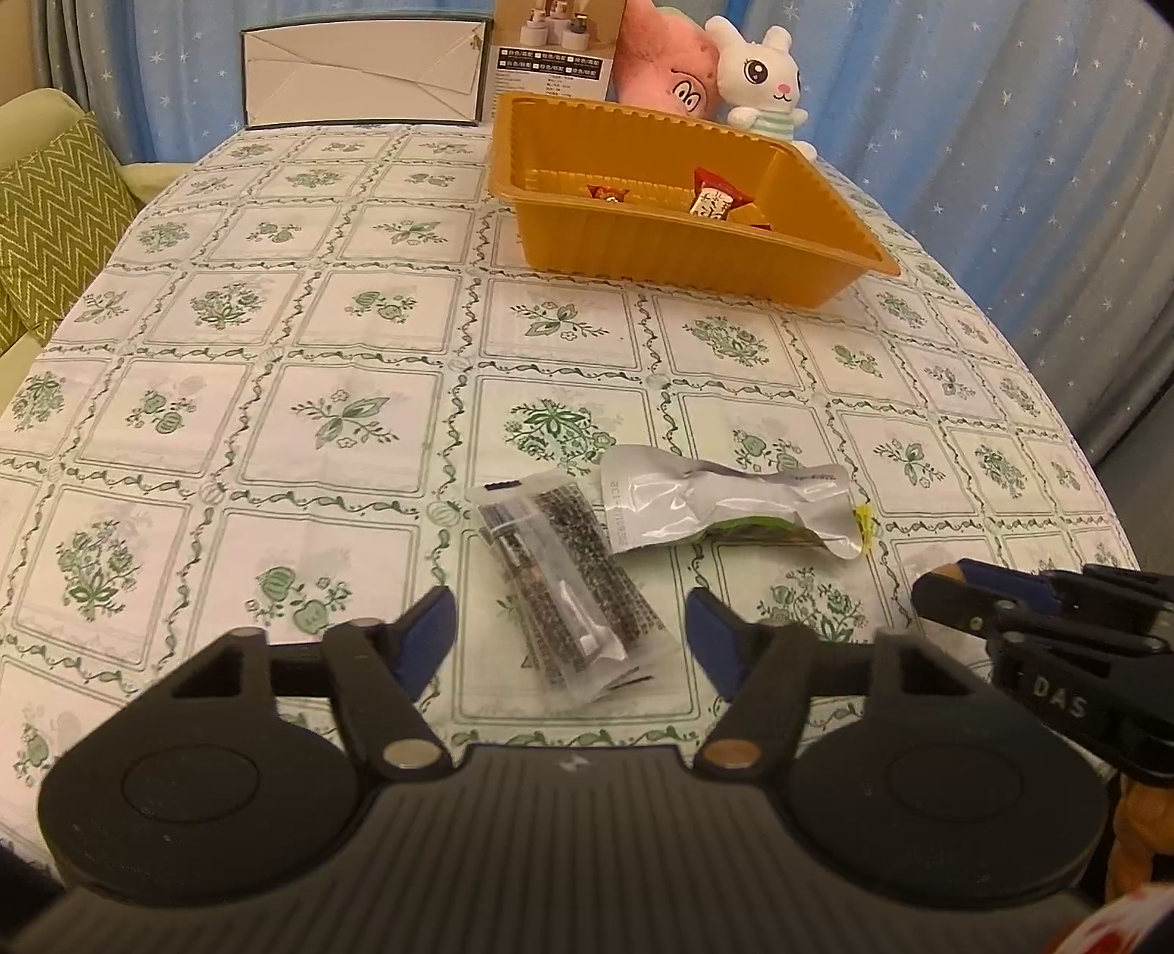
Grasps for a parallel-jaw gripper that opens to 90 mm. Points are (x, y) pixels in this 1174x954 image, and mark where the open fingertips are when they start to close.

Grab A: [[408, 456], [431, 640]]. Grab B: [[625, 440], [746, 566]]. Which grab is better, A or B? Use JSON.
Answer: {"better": "B", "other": "misses"}

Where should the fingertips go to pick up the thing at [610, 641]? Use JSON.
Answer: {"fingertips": [[564, 446], [722, 589]]}

